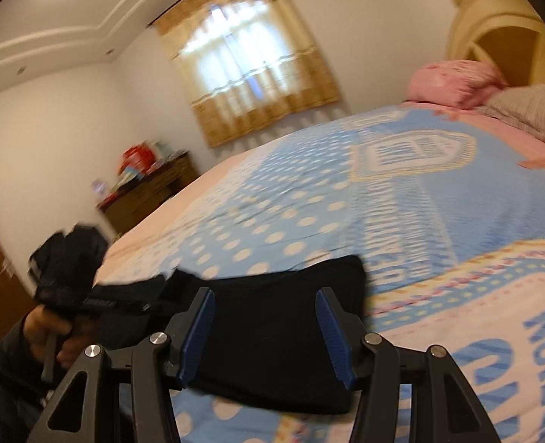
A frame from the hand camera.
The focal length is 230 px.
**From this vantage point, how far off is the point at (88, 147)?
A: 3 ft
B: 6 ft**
B

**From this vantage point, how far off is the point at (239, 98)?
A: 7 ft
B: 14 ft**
A

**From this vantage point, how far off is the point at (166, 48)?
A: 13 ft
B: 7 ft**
B

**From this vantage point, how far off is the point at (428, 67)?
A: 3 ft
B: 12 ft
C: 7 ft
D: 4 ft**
A

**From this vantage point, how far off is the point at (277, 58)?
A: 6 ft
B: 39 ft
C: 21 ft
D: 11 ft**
A

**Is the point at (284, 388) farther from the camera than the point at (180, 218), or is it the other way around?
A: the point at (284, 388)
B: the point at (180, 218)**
B

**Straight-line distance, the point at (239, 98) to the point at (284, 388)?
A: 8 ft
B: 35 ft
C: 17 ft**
A

